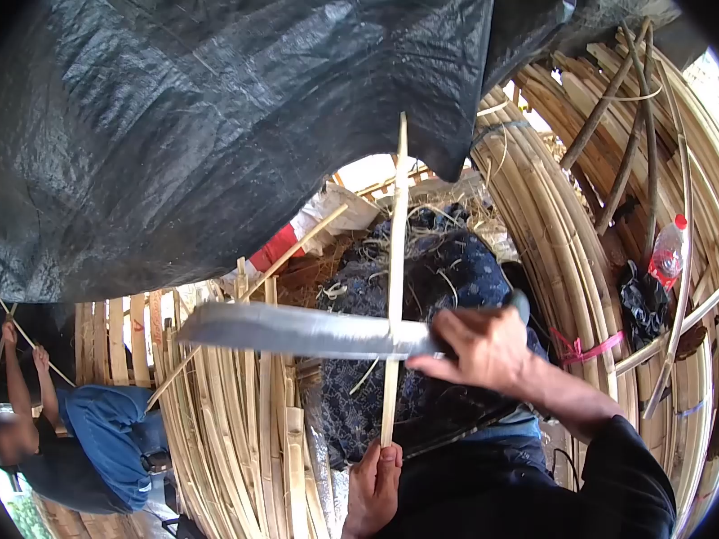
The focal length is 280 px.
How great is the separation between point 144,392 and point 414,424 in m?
0.980

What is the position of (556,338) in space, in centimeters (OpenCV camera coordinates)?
(38.6, 13.1, 42.5)

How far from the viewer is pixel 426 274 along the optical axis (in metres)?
0.575

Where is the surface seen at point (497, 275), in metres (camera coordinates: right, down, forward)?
(0.266, 0.009, 0.487)

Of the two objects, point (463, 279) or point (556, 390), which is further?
point (463, 279)

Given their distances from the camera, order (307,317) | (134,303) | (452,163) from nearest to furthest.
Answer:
1. (307,317)
2. (452,163)
3. (134,303)

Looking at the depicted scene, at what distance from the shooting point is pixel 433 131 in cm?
57.6

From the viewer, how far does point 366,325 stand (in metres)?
0.256

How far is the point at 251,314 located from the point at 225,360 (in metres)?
0.482

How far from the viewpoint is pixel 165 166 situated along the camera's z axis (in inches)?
15.90

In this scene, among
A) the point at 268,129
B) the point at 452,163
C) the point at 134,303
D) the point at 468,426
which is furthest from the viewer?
the point at 134,303

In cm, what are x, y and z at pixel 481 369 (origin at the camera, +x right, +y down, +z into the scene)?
(12.4, 10.0, 24.7)

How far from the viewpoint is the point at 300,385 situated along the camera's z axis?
0.599m

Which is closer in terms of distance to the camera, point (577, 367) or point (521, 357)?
point (521, 357)

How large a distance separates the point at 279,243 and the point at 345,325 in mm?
666

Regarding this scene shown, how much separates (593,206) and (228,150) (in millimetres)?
885

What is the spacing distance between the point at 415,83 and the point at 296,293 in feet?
3.058

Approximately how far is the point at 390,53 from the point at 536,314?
2.038 feet

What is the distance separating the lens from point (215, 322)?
21.8cm

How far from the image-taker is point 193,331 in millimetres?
212

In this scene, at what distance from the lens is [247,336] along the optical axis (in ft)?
0.746

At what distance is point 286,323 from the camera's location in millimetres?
236

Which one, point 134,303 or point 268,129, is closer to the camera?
point 268,129
